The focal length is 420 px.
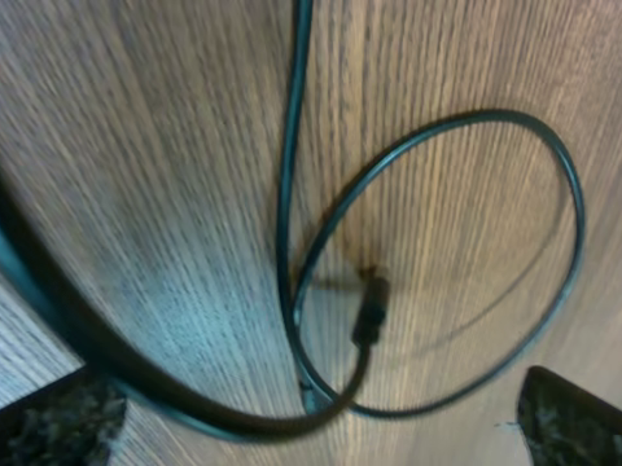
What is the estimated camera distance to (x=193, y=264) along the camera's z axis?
11.5cm

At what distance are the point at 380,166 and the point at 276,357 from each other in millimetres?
79

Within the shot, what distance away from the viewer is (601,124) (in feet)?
0.469

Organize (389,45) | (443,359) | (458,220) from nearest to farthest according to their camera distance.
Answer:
(389,45), (458,220), (443,359)

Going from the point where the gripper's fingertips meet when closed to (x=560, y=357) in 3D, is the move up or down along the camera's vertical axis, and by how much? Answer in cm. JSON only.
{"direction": "down", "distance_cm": 4.5}

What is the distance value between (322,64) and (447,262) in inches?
3.61

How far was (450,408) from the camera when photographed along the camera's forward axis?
9.28 inches

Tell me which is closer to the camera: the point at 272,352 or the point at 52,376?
the point at 52,376

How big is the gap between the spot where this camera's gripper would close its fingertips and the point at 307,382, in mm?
73

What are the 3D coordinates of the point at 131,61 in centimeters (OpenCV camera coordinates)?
(-3.4, -3.3, 8.2)

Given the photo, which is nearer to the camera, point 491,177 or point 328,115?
point 328,115

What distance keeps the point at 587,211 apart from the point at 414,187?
96mm

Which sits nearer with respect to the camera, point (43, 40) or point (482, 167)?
point (43, 40)

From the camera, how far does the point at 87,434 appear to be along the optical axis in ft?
0.273

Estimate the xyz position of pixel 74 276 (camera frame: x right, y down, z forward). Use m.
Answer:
(-0.057, 0.011, 0.104)

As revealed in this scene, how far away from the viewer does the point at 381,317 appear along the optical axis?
138 mm

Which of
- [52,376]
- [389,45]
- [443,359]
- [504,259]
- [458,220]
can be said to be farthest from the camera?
[443,359]

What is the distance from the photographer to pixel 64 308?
0.343ft

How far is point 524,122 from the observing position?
0.125m

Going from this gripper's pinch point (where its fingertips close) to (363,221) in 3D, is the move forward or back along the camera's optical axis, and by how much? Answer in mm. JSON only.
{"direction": "forward", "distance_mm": 33}

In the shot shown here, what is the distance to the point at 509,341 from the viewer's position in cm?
21.4

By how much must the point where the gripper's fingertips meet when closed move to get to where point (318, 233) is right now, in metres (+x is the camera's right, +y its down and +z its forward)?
(-0.001, -0.034, 0.029)

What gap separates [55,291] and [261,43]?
0.074 m

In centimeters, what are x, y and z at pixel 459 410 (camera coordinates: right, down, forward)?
(8.8, 10.6, 24.4)

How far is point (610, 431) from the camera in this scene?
6.4 cm

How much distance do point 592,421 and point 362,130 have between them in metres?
0.080

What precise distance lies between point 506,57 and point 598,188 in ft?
0.286
